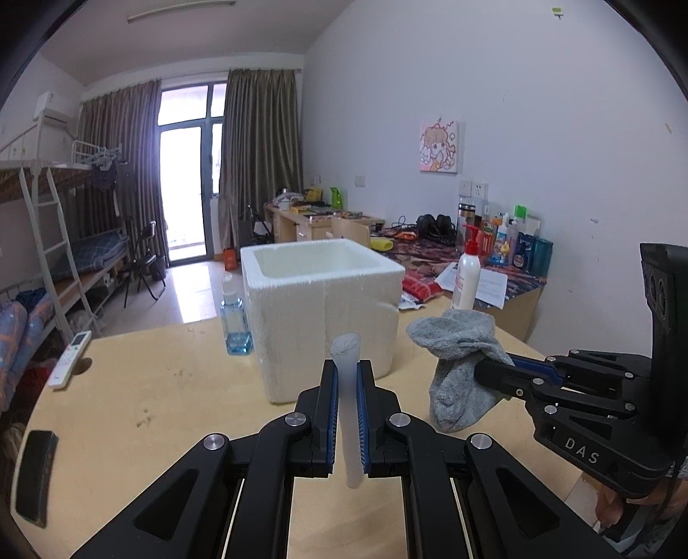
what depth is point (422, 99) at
120 cm
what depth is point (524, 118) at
73 cm
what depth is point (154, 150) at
235 cm
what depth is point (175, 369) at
35 cm
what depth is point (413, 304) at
56 cm
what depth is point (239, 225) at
296 cm
